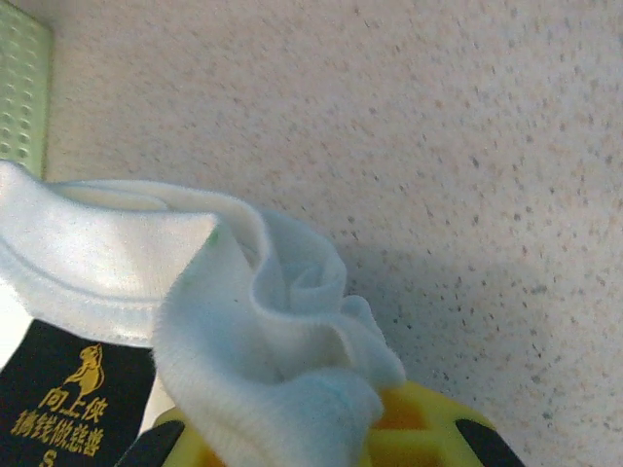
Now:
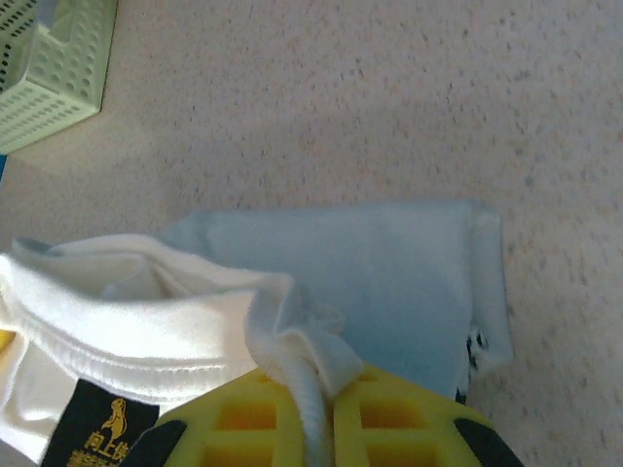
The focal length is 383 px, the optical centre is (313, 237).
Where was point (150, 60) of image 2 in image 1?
[98, 148]
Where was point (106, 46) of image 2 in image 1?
[42, 117]
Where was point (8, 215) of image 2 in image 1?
out of view
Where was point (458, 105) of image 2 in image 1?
[468, 306]
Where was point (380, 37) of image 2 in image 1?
[376, 197]
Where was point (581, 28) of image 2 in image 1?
[604, 251]
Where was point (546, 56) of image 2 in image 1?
[566, 274]
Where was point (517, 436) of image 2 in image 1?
out of view
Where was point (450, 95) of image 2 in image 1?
[459, 292]
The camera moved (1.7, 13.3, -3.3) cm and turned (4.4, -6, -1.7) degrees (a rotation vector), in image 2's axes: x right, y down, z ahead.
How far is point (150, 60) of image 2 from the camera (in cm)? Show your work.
In image 1: (98, 148)
Lens distortion: small
With the camera's turn undone = (98, 148) rotated by (-4.4, 6, 1.7) degrees = (153, 177)
Parallax in y = 177 - 60 = 117 px
Pixels from centre = 177 - 237 = -60 px
Depth = (focal length × move down - pixels from centre × move ahead) / parallax = (383 × 13.3 - (-60) × (-3.3)) / 117 = (5093.9 - 198) / 117 = 4895.9 / 117 = 41.8 cm
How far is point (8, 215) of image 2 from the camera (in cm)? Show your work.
In image 1: out of view, so can't triangulate
Depth ≈ 54.5 cm
